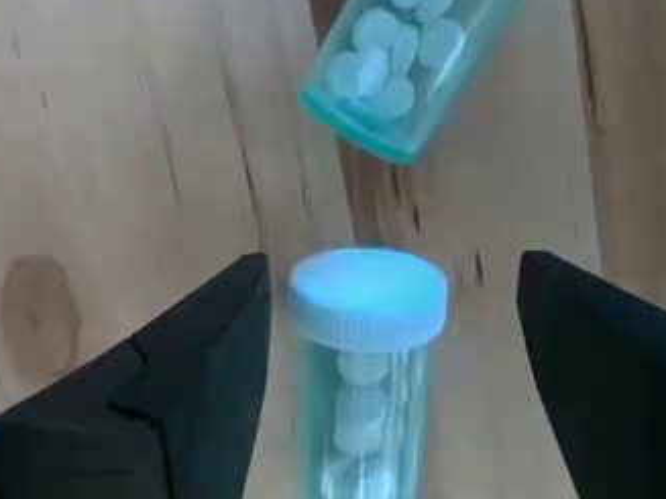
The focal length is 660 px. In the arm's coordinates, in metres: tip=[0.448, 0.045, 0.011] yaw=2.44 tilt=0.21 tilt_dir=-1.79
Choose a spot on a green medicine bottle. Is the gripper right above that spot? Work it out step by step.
Green medicine bottle: pixel (365, 390)
Spot straight below the gripper: (405, 277)
Offset right in the image: about -0.007 m
Offset up in the image: about -0.021 m
Image right, in the arm's axes = (cos(yaw), sin(yaw)) = (cos(2.44), sin(2.44)) = (-0.764, 0.645)
Image up, in the arm's axes = (-sin(yaw), cos(yaw)) = (-0.645, -0.764)
Move = offset right * image right + offset up * image up = -0.007 * (-0.764, 0.645) + (-0.021) * (-0.645, -0.764) = (0.019, 0.012) m
Goal = tip + move = (0.448, 0.045) + (0.019, 0.012) = (0.467, 0.057) m
Distance to move = sqrt(0.019^2 + 0.012^2) = 0.022 m
Lined up (within 0.02 m)? 0.022 >= 0.02, so no
